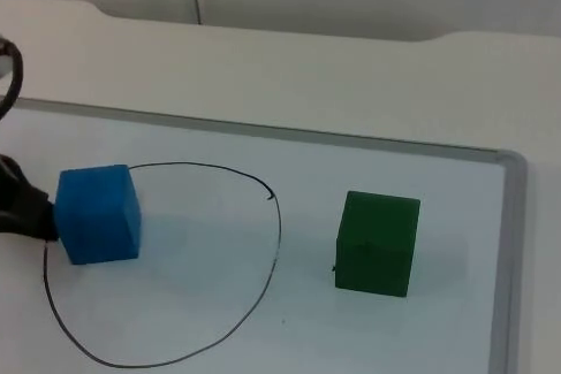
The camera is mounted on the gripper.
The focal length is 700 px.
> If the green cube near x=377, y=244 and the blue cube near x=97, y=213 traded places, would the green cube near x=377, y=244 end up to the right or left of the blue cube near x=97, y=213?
Left
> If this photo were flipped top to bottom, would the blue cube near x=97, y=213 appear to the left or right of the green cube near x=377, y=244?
Left
